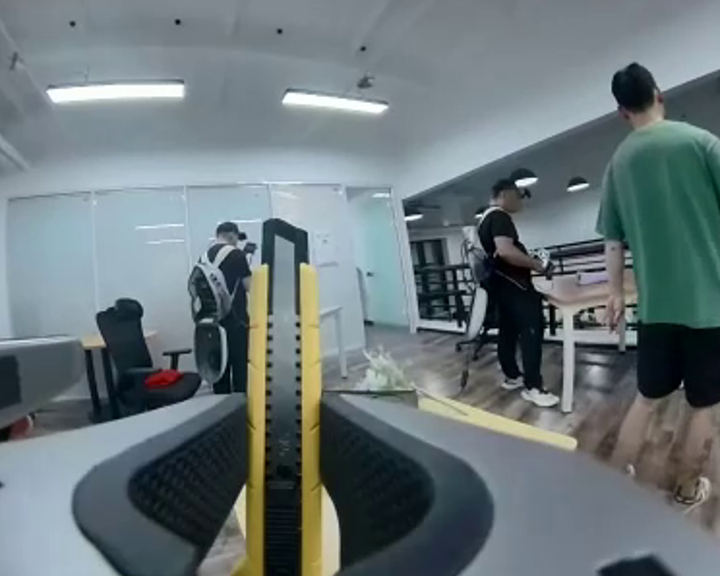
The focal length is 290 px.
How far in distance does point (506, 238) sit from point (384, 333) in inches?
133.08

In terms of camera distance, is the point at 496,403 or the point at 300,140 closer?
the point at 496,403

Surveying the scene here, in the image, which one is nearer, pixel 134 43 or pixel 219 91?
pixel 134 43

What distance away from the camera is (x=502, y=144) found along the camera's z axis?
3.240 m

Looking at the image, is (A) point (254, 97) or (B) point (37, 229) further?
(A) point (254, 97)

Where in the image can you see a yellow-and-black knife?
(283,345)

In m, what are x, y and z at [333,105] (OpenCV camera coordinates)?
(-0.198, -1.903, 2.728)

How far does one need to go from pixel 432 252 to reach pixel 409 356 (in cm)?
294.3

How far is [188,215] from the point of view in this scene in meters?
2.955

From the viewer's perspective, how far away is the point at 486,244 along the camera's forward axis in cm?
206.6

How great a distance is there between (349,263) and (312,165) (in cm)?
152.1

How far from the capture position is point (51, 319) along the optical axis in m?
2.046

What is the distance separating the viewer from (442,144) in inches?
153.87

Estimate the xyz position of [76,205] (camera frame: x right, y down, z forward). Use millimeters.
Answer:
(-3088, -866, 2189)

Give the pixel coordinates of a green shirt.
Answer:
[676,227]

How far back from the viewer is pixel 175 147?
2.831m

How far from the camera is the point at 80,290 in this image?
7.363 feet

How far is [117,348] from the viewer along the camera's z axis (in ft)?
5.067

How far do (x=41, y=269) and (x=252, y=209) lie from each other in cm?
263.3
